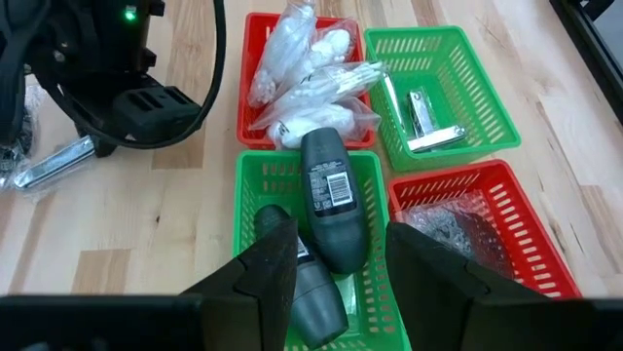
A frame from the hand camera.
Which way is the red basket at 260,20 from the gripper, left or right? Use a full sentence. With the gripper as reference, the red basket at 260,20 sits to the left.
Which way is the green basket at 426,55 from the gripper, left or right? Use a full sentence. With the gripper as reference, the green basket at 426,55 sits to the right.
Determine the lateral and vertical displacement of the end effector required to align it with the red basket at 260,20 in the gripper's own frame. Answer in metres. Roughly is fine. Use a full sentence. The in-plane displacement from the gripper axis to the red basket at 260,20 amounts to 0.06 metres left and 0.09 metres up.
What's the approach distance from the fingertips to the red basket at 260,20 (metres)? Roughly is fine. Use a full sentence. Projected onto the approach axis, the distance from the fingertips to the red basket at 260,20 comes to 0.26 metres.
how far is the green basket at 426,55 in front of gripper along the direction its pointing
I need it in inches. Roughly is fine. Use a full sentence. In the gripper's forward direction, the gap from the tips to the green basket at 426,55 measures 11 inches.
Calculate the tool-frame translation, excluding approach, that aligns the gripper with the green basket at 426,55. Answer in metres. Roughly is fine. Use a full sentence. To center the green basket at 426,55 on the tool axis, the gripper moves 0.12 metres right and 0.06 metres up.
